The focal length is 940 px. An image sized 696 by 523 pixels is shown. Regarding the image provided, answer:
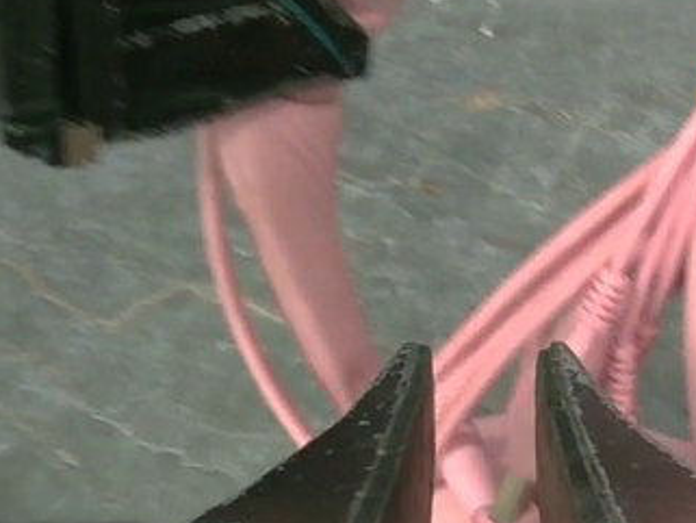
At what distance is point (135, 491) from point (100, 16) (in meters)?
0.32

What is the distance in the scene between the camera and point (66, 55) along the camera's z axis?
196mm

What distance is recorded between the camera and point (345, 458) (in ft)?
0.32

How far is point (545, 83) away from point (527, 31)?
4.4cm

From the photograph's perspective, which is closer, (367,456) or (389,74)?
(367,456)

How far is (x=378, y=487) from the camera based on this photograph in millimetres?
89

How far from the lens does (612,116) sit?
51.0 centimetres

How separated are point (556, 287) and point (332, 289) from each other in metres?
0.08

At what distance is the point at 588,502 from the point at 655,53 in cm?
49.2

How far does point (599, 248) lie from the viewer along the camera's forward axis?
6.78 inches

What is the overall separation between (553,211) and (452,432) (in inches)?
12.47

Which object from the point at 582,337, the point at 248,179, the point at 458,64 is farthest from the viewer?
the point at 458,64

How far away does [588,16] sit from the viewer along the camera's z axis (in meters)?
0.55

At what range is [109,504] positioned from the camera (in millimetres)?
467

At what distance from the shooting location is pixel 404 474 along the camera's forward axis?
9.6cm

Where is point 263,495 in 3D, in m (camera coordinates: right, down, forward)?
(-0.007, 0.022, 0.089)

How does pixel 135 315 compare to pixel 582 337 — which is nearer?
pixel 582 337

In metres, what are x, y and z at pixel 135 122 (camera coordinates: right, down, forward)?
(-0.046, -0.031, 0.216)

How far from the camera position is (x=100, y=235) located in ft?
1.83

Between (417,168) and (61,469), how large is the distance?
9.38 inches

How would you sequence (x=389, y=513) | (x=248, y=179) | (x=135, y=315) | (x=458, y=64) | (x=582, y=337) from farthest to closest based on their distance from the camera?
(x=458, y=64), (x=135, y=315), (x=248, y=179), (x=582, y=337), (x=389, y=513)

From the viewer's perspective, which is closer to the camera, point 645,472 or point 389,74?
point 645,472

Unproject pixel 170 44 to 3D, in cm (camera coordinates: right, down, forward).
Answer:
(-3.8, -4.8, 21.5)
